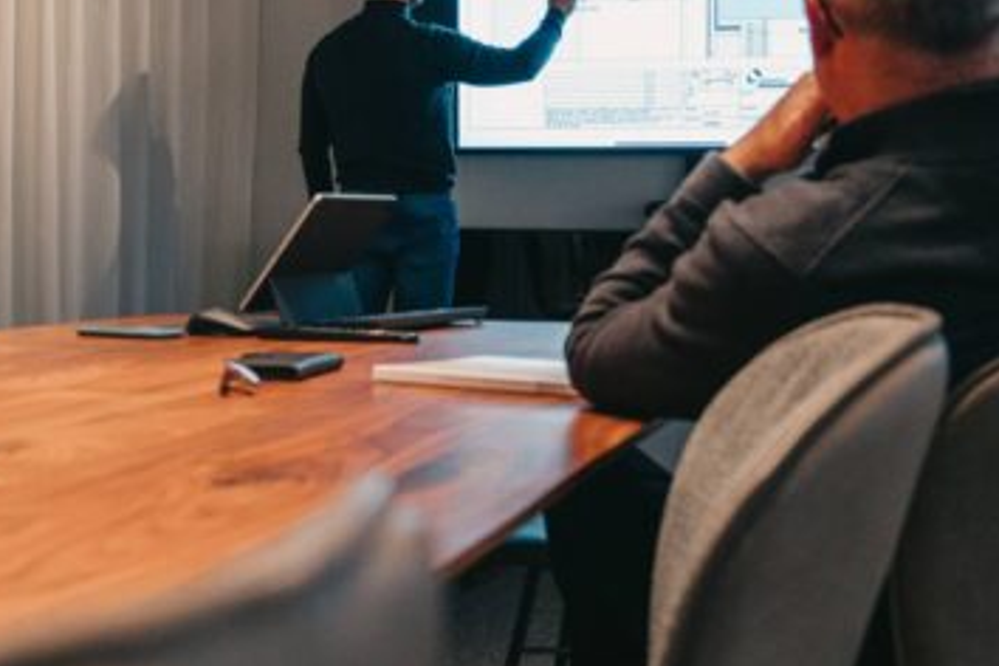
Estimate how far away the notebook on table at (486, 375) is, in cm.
198.3
